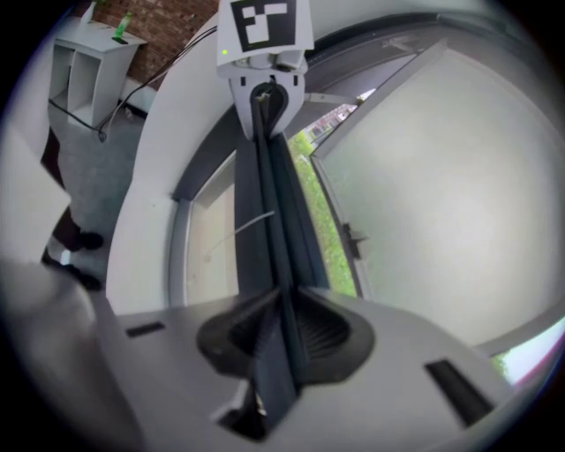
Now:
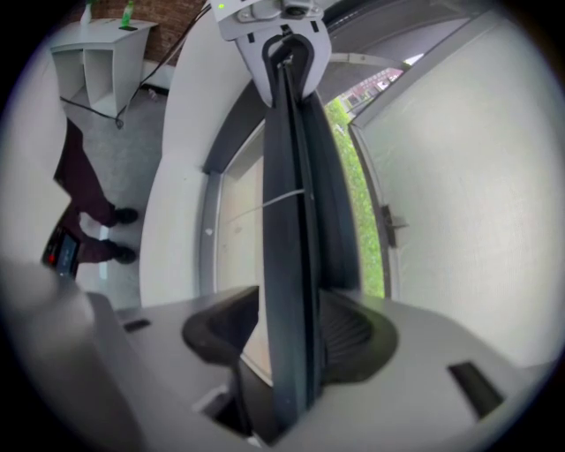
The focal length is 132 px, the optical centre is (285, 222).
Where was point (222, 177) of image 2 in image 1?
[191, 205]
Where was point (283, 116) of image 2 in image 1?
[252, 152]
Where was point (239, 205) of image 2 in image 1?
[209, 233]
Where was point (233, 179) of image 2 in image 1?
[202, 207]
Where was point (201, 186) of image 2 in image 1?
[170, 213]
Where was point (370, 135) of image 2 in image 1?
[329, 164]
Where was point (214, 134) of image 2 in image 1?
[186, 162]
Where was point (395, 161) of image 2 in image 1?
[352, 185]
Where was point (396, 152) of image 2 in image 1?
[352, 176]
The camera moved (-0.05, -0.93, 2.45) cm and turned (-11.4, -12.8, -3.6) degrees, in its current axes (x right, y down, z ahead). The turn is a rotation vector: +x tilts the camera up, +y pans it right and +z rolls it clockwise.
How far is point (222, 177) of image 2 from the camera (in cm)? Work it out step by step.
Match in image 1: (191, 205)
Lens distortion: too large to triangulate
Estimated depth ≈ 74.6 cm
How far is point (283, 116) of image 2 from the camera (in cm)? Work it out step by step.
Match in image 1: (252, 152)
Lens distortion: too large to triangulate
Estimated depth ≈ 15.3 cm
